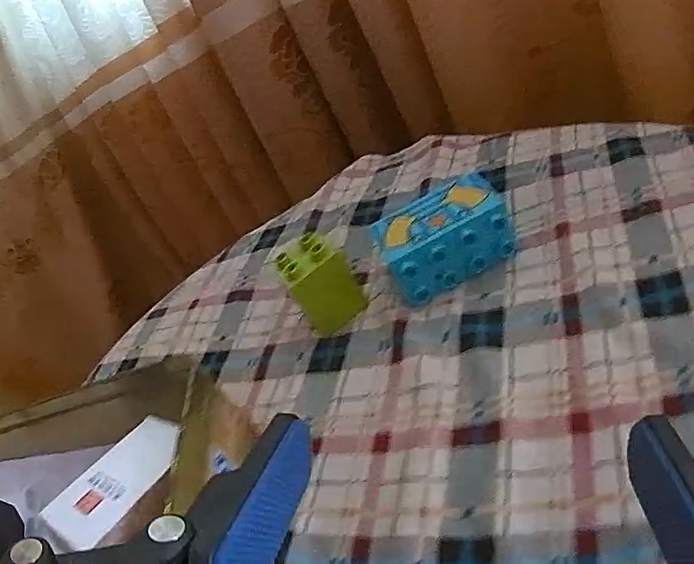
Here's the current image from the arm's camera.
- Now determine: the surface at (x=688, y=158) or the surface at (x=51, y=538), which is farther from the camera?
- The surface at (x=688, y=158).
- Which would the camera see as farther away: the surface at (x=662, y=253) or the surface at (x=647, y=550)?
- The surface at (x=662, y=253).
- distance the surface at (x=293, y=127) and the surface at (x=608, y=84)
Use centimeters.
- Approx. 32.4 cm.
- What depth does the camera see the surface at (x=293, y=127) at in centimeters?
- Approx. 55.5 cm.
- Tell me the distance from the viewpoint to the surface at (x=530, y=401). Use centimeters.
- Approx. 18.9 cm.
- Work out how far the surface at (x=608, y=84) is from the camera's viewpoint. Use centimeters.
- Approx. 38.2 cm.
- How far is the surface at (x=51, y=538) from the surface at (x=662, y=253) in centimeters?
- Approx. 28.5 cm.
